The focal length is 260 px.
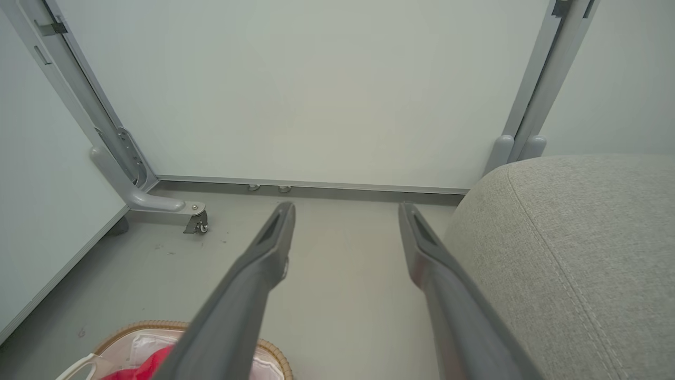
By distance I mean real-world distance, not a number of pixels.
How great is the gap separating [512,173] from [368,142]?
1.129ft

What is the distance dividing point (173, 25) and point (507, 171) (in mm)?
650

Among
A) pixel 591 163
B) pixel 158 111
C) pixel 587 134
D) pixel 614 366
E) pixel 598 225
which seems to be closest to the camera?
pixel 614 366

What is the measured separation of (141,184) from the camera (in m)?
0.749

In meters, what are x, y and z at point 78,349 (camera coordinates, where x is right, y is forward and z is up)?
(-0.511, 0.479, -0.319)

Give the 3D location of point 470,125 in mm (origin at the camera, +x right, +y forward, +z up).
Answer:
(291, 563, 136)

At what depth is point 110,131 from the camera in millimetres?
660

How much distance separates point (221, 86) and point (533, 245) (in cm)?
62.5

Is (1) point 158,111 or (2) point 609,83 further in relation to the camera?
(1) point 158,111

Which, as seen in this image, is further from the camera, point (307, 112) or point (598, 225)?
point (307, 112)

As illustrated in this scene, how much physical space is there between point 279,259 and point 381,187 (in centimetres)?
63.0

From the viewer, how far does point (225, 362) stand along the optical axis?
2.12 inches

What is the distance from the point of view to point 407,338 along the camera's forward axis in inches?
18.72

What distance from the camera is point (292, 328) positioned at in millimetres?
501

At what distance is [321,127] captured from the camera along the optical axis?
612 millimetres

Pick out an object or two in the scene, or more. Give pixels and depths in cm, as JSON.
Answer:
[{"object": "basket", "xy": [137, 327], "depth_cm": 36.4}, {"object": "seat", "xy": [570, 254], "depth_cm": 21.6}]

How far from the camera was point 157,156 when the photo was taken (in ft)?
2.402

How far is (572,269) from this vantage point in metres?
0.208
